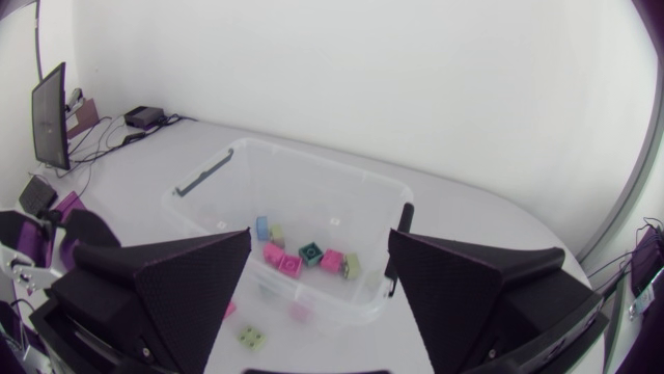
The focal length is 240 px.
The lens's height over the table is 35.9 centimetres.
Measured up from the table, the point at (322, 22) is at 36.4 centimetres.
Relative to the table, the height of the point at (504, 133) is 18.1 centimetres.
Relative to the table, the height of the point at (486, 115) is 21.2 centimetres.
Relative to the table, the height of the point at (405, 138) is 8.4 centimetres.
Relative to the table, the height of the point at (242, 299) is 0.0 centimetres.
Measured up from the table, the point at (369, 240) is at 7.0 centimetres.
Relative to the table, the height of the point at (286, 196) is 10.1 centimetres.
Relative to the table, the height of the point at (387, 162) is 0.0 centimetres.
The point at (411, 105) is 18.1 centimetres above the table.
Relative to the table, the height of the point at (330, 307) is 17.4 centimetres.
